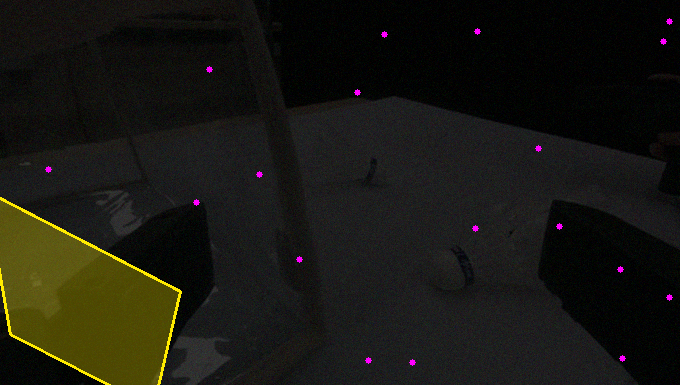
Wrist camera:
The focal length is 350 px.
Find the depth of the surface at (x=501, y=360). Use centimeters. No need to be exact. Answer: The surface at (x=501, y=360) sits 18 cm from the camera.
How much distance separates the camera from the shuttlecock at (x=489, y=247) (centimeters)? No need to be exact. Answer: The shuttlecock at (x=489, y=247) sits 22 cm from the camera.
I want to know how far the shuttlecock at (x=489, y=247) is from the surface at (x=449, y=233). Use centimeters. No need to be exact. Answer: The shuttlecock at (x=489, y=247) and the surface at (x=449, y=233) are 7 cm apart.
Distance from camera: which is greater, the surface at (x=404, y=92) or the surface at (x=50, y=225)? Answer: Of the pair the surface at (x=404, y=92) and the surface at (x=50, y=225), the one farther out is the surface at (x=404, y=92).
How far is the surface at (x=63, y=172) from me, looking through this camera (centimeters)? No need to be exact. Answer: The depth of the surface at (x=63, y=172) is 33 cm.
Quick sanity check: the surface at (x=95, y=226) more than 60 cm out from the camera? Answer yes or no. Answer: No.
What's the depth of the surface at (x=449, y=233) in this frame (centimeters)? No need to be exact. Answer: The surface at (x=449, y=233) sits 29 cm from the camera.
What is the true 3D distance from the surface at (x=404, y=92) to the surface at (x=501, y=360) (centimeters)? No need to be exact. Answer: The estimated distance from the surface at (x=501, y=360) to the surface at (x=404, y=92) is 105 cm.
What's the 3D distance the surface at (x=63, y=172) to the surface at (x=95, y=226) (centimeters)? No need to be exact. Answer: The distance from the surface at (x=63, y=172) to the surface at (x=95, y=226) is 11 cm.
